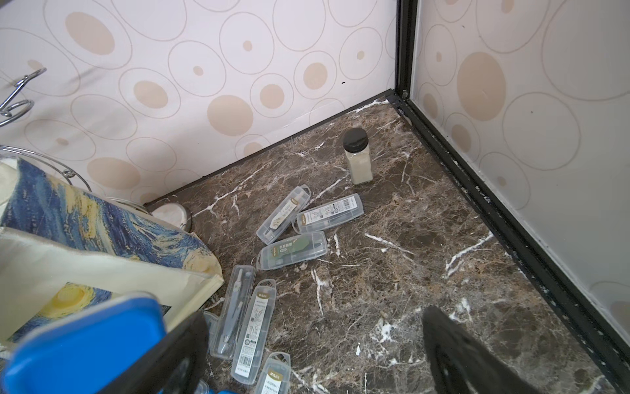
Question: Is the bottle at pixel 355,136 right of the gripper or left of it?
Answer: right

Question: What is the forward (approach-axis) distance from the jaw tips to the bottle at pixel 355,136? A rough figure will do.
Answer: about 12 in

